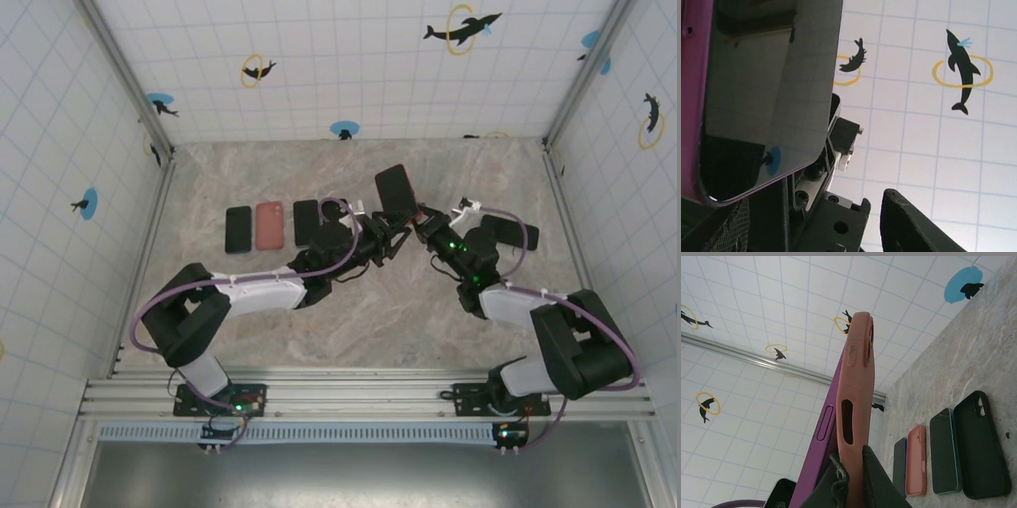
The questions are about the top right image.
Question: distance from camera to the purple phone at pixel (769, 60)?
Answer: 0.070 metres

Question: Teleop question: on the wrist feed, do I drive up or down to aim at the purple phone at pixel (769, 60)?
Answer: up

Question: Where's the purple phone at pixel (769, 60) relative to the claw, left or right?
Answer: left

